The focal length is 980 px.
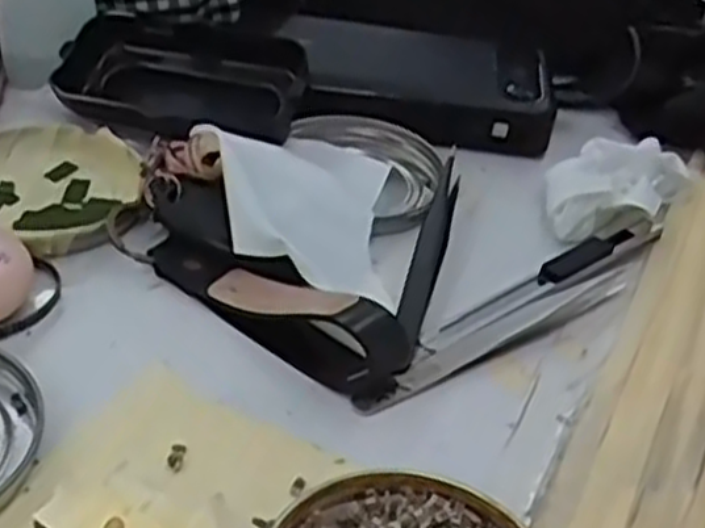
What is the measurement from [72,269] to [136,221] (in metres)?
0.035

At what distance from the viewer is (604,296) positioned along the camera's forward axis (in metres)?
0.371

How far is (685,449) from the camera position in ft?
1.021

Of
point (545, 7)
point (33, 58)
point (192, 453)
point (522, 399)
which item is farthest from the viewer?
point (545, 7)

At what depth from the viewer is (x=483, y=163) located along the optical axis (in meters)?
0.444

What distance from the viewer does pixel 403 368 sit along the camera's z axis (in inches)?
12.91

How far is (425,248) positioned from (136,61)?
0.554 feet

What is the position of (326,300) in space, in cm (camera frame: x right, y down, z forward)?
(-0.9, 1.2, 33.1)

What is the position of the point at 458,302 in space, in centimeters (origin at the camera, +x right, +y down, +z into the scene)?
(3.9, 1.4, 36.3)

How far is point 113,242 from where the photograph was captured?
356 mm

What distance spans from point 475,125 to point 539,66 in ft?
0.183

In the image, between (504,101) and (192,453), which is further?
(504,101)

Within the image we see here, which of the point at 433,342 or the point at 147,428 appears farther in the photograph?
the point at 433,342

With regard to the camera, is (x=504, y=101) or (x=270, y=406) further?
(x=504, y=101)

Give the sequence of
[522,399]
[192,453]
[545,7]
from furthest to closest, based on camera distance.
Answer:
[545,7] → [522,399] → [192,453]

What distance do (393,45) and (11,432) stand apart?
271 millimetres

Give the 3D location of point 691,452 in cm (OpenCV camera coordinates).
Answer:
(10.7, 6.0, 31.1)

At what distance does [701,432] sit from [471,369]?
7.6 cm

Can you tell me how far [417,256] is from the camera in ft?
1.225

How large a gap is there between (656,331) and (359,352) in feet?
0.376

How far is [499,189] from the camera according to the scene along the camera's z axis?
0.429m

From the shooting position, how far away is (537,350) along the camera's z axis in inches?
13.64

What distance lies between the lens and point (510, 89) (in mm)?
452
